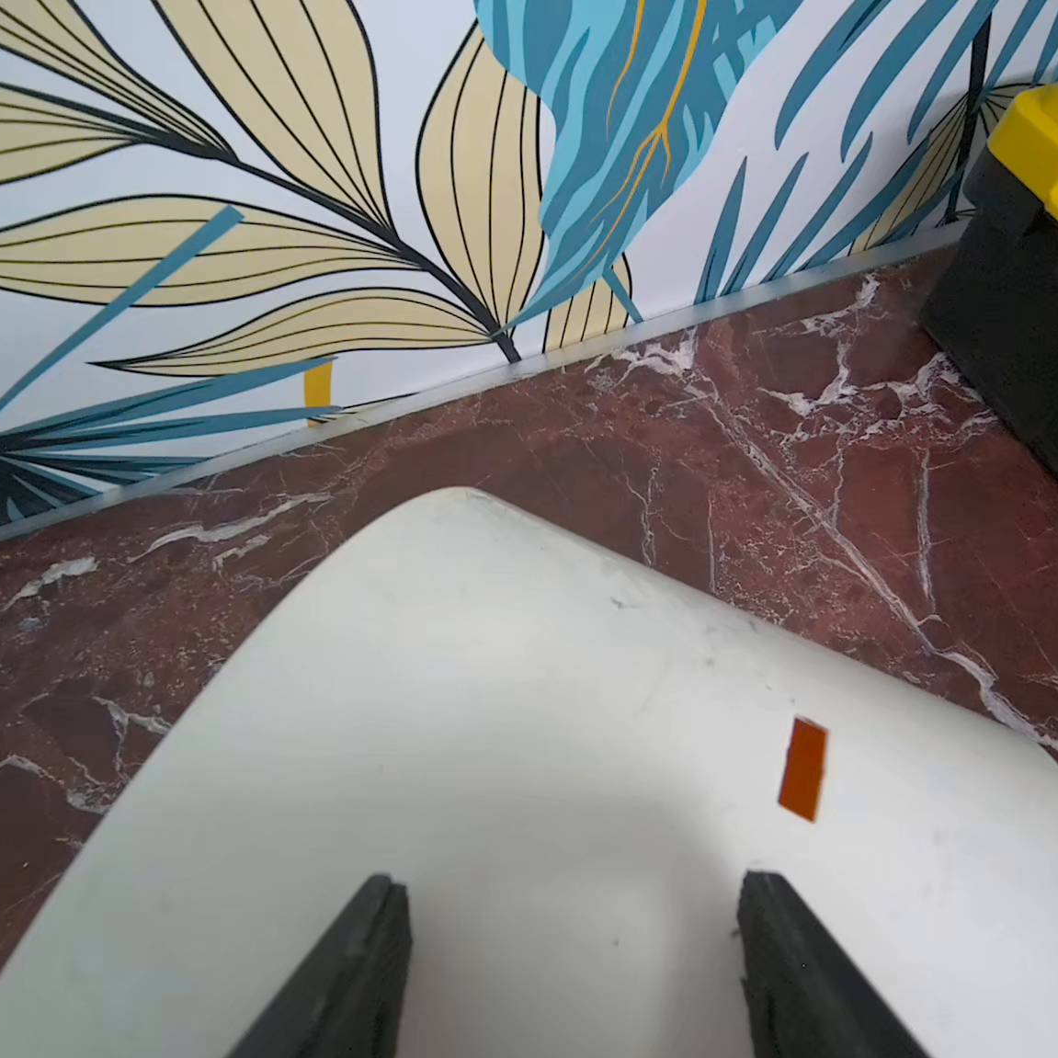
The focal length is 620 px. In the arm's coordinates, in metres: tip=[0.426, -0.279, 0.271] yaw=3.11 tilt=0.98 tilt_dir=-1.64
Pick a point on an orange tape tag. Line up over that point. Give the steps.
Orange tape tag: pixel (804, 767)
Spot straight below the gripper: (571, 898)
Offset right in the picture: about 0.044 m
Offset up in the picture: about 0.020 m
Picture right, in the arm's axes = (cos(yaw), sin(yaw)) = (cos(3.11), sin(3.11)) = (-1.000, 0.032)
Picture up, in the arm's axes = (-sin(yaw), cos(yaw)) = (-0.032, -1.000)
Move = offset right * picture right + offset up * picture up = 0.044 * (-1.000, 0.032) + 0.020 * (-0.032, -1.000) = (-0.045, -0.019) m
New position = tip + move = (0.426, -0.279) + (-0.045, -0.019) = (0.381, -0.298) m
Distance to move = sqrt((-0.045)^2 + (-0.019)^2) = 0.049 m
Lined up before the move (within 0.02 m)? 0.049 >= 0.02, so no
